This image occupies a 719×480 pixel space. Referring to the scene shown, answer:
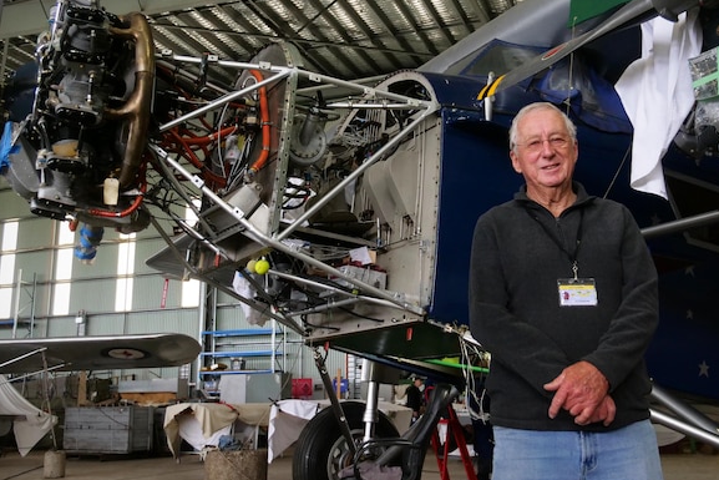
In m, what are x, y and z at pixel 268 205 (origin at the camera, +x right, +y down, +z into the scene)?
(-0.48, -0.19, 4.05)

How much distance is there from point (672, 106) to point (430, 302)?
1557 mm

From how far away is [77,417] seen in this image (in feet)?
47.7

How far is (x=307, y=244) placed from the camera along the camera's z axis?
15.4 ft

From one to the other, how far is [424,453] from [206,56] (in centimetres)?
282

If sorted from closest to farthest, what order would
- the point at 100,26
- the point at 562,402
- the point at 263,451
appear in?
the point at 562,402 → the point at 100,26 → the point at 263,451

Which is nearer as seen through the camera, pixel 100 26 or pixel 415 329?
pixel 100 26

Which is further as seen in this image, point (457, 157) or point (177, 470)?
point (177, 470)

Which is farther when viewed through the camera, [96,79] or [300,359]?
[300,359]

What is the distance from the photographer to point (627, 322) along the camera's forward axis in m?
1.94

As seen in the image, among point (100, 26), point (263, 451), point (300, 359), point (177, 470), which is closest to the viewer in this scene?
point (100, 26)

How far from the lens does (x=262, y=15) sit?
1430 cm

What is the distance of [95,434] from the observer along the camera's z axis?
14.3 meters

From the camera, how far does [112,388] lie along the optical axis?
20004mm

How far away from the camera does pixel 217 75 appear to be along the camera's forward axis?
15420mm

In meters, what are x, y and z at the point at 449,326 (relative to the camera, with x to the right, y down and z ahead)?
(0.49, 0.47, 4.07)

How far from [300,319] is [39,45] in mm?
2284

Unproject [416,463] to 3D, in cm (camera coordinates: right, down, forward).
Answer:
(37, 144, 484)

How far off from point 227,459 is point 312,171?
3336 millimetres

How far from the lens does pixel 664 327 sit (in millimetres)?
4535

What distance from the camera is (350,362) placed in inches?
842

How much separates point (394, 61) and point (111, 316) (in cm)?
1279

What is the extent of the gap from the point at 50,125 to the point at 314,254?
1.64 meters
